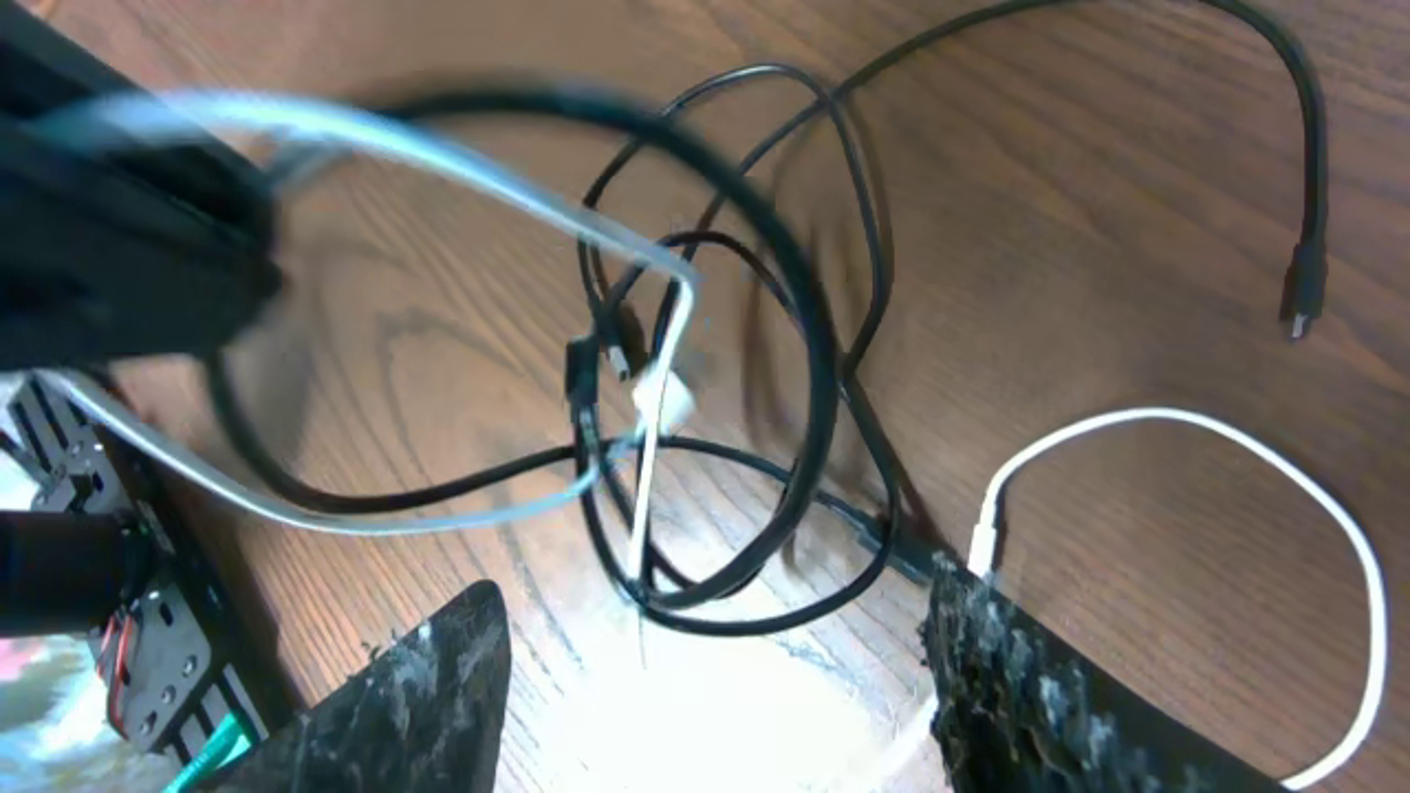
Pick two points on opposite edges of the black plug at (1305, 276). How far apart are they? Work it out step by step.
Real size ≈ 3.3 cm
Endpoints: (1297, 340), (1311, 240)
Size in pixels = sqrt((1311 - 1297)^2 + (340 - 240)^2) = 101 px
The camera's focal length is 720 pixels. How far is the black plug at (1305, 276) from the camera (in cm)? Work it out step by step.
Depth = focal length * real size / size in pixels = 720 * 3.3 / 101 = 23.5 cm
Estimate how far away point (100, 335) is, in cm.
7.7
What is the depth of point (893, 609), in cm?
25.4
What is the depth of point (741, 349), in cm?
30.0
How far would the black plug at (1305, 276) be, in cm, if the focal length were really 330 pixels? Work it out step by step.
Depth = focal length * real size / size in pixels = 330 * 3.3 / 101 = 10.8 cm
